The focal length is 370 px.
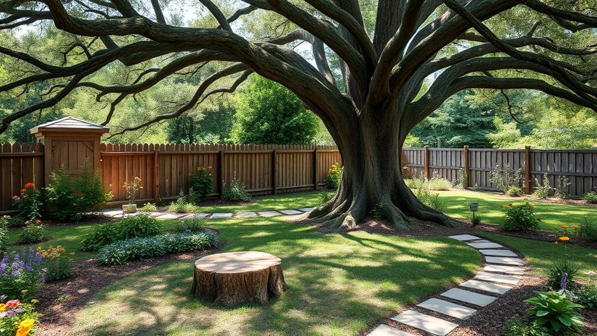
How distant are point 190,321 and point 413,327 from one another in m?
1.99

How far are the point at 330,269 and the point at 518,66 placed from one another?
20.6 ft

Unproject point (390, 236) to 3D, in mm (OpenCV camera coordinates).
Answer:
(1686, 1252, 6777)

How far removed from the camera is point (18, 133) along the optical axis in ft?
89.0

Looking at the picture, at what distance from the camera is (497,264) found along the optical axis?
519 centimetres

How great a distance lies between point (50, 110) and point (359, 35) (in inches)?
352

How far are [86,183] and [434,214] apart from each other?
790cm

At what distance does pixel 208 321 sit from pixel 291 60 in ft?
20.2

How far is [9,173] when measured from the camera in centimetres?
854

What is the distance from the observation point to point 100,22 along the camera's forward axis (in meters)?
4.64

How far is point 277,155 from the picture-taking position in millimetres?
14188

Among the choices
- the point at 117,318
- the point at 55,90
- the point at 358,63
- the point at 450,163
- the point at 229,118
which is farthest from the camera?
the point at 229,118

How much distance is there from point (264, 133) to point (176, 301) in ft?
44.8

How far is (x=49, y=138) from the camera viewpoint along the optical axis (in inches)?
348

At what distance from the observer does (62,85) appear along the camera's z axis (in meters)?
9.91

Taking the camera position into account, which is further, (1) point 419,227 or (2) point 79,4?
(2) point 79,4

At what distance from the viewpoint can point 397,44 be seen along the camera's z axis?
5.63 metres

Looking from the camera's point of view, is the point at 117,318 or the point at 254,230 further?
the point at 254,230

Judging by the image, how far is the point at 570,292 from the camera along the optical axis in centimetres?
356

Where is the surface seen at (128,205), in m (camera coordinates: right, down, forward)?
(-4.27, 0.94, 9.28)

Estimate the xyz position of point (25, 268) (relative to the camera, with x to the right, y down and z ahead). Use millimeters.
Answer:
(-2768, 1019, 3750)

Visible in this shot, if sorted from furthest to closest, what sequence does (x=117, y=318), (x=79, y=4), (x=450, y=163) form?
(x=450, y=163) → (x=79, y=4) → (x=117, y=318)

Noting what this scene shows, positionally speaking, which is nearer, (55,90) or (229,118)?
(55,90)
